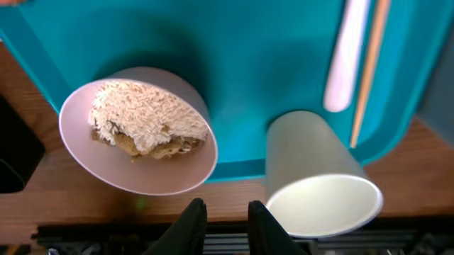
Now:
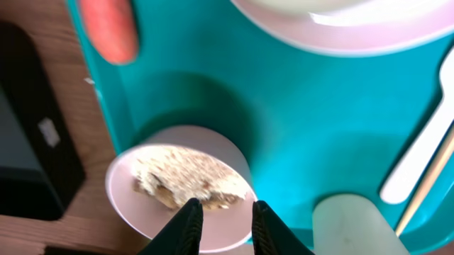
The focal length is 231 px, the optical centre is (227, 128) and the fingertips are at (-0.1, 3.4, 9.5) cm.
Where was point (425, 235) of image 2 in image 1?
[377, 140]
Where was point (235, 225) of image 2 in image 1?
[198, 168]
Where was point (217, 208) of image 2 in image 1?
[179, 151]
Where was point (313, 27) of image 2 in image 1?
out of view
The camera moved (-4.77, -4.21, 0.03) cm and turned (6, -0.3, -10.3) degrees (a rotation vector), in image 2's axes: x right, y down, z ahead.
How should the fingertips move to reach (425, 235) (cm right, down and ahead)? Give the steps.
Match in image 1: (377, 140)
Lens distortion: small
With the camera's turn undone = (377, 140) rotated by (-6, 0.3, 10.3) degrees = (374, 192)
Parallax in x = 374 − 425 = -51 px
Pixels from centre = 374 − 227 = 147 px
Depth = (focal length × move right − pixels from centre × move ahead) ÷ parallax = (231 × (-4.77) − 147 × 0.03) ÷ (-51) = (-1101.87 − 4.41) ÷ (-51) = -1106.28 ÷ (-51) = 21.7 cm
Right of the camera ≈ 18.8 cm
Down from the camera ≈ 10.2 cm
From the fingertips = (right, down, depth) − fingertips = (18.8, 10.2, 21.7) − (-0.1, 3.4, 9.5) = (18.9, 6.8, 12.2) cm
Between the fingers? no
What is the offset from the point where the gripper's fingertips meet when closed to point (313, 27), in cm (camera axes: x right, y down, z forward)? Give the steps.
Match in image 1: out of view, so can't triangulate
Depth by eye ≈ 12.8 cm
Right of the camera = (x − centre x) × depth ÷ focal length = (313 − 227) × 12.8 ÷ 231 = 4.8 cm
Down from the camera = (y − centre y) × depth ÷ focal length = (27 − 128) × 12.8 ÷ 231 = -5.6 cm
From the fingertips = (right, down, depth) − fingertips = (4.8, -5.6, 12.8) − (-0.1, 3.4, 9.5) = (4.9, -9.0, 3.3) cm
Between the fingers? no
